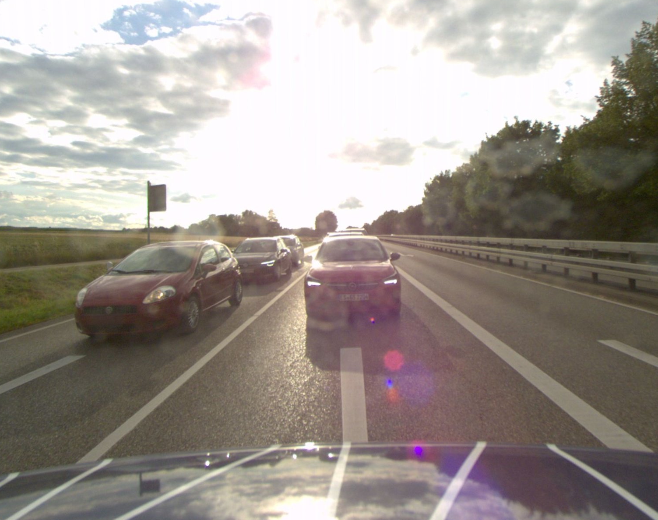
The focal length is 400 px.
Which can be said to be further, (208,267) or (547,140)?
(547,140)

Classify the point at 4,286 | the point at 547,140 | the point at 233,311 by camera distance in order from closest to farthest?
the point at 233,311 → the point at 4,286 → the point at 547,140

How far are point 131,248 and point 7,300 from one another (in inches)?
681

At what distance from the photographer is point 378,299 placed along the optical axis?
6.49m

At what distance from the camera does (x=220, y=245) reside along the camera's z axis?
49.7 meters

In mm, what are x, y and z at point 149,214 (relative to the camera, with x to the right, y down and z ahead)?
(-6714, -1743, 15346)

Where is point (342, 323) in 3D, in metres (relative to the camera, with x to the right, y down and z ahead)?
(0.23, 1.01, 6.48)

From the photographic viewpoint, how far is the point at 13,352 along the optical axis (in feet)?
20.9

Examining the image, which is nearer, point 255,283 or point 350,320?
point 350,320

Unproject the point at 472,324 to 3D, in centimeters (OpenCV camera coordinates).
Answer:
(253, 112, 691)

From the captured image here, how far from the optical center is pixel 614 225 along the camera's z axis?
26.9 meters

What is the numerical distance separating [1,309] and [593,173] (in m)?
28.7

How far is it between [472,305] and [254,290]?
6327 millimetres

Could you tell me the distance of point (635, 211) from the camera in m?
24.8

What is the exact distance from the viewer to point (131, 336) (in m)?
5.72

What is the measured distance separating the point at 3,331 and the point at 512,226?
47464 millimetres

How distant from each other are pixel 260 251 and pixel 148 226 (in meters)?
4.24

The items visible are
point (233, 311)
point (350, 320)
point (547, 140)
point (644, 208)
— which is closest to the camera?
point (350, 320)

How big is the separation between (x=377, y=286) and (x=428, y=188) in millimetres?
72936

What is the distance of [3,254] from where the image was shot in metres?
18.4

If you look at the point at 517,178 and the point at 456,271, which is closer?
the point at 456,271

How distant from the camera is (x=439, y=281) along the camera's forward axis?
42.8 feet

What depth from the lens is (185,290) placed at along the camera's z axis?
6426 mm
